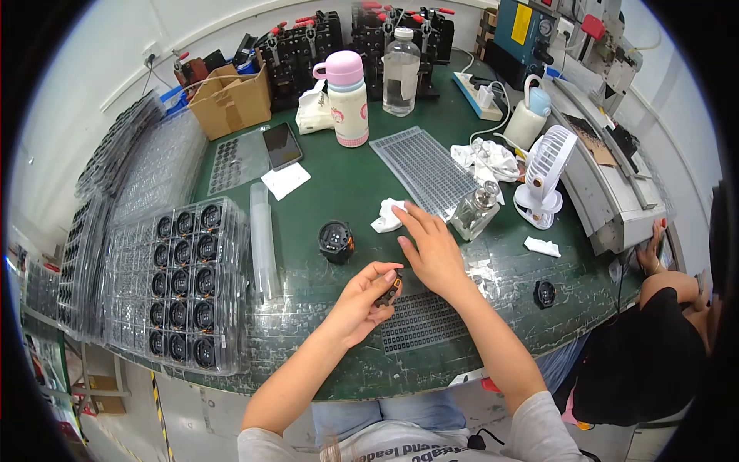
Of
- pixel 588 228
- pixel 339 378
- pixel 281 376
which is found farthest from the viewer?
pixel 588 228

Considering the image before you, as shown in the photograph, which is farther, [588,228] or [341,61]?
[588,228]

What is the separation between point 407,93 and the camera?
1.573ft

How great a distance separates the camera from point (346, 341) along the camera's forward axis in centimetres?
28.8

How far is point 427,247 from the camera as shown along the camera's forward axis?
12.96 inches

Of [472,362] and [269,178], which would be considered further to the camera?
[269,178]

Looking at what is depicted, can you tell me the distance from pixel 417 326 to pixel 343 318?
0.133m

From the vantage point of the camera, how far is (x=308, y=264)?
391 mm

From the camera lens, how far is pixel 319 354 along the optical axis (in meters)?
0.270

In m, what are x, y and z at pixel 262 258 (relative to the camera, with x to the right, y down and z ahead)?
(-0.179, 0.032, 0.370)

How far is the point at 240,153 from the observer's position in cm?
51.4

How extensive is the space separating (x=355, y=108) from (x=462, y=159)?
0.257 meters

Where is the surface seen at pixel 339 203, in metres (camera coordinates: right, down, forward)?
(-0.056, -0.068, 0.443)

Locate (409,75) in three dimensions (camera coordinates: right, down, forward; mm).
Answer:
(91, -367, 431)

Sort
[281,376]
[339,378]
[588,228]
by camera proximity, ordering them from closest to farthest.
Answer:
[281,376] → [339,378] → [588,228]

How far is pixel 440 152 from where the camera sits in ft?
1.592

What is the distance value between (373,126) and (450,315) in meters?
0.554

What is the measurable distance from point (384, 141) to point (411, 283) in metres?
0.319

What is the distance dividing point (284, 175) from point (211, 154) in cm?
28.9

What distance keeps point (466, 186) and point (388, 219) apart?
0.599 ft

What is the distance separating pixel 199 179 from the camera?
485 millimetres

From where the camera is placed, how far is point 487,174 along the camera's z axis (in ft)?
1.468

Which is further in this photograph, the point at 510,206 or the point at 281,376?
the point at 510,206
